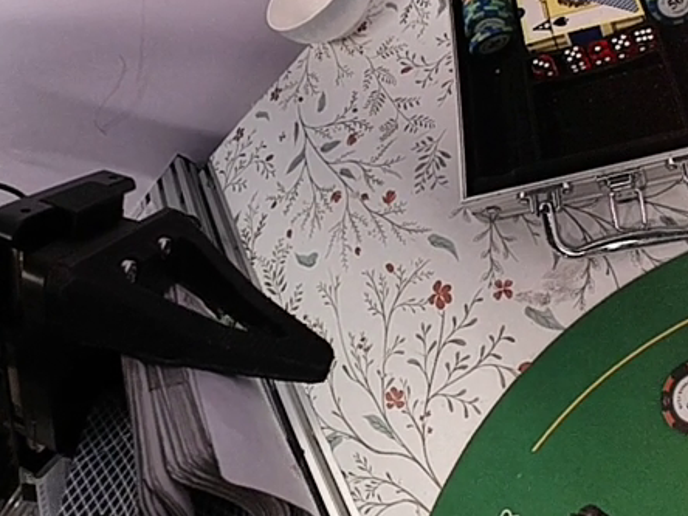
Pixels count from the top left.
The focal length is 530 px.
Input: What distance separates point 59,126 from the camera?
A) 337 millimeters B) 574 millimeters C) 1665 millimeters D) 977 millimeters
Output: B) 574 millimeters
Input: Depth reading at point 27,214?
A) 209 millimeters B) 549 millimeters C) 129 millimeters D) 339 millimeters
Output: C) 129 millimeters
Input: What's the camera depth reading for point 341,479?
A) 181 millimeters B) 355 millimeters C) 92 millimeters D) 698 millimeters
Output: B) 355 millimeters
